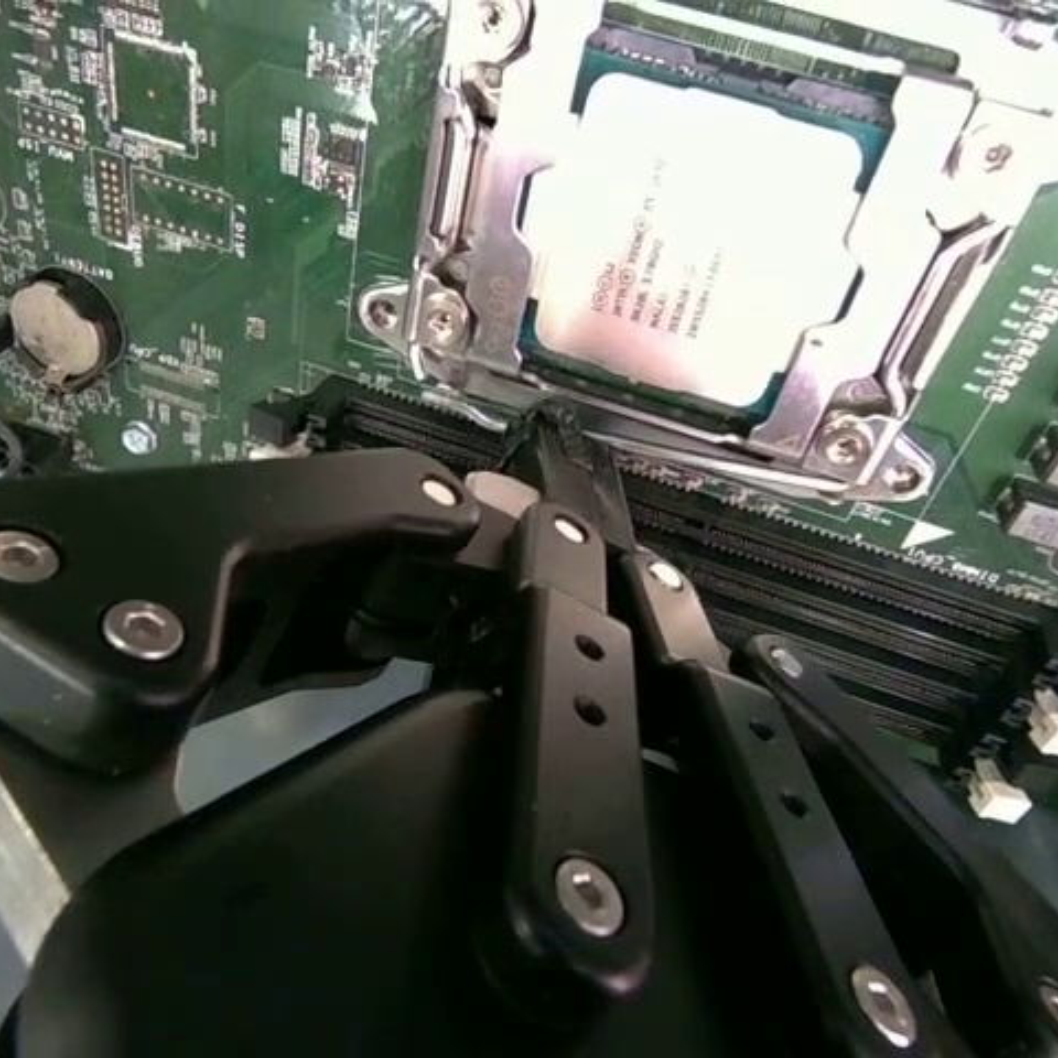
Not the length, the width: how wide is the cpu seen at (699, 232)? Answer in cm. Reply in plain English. Side to side, the width of the cpu seen at (699, 232) is about 4.9 cm.
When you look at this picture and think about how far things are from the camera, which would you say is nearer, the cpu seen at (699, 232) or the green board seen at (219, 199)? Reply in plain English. Of the cpu seen at (699, 232) and the green board seen at (219, 199), nearest the camera position is the cpu.
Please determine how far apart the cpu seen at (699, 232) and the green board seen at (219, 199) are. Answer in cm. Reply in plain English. Between the cpu seen at (699, 232) and the green board seen at (219, 199), the distance is 8.5 cm.
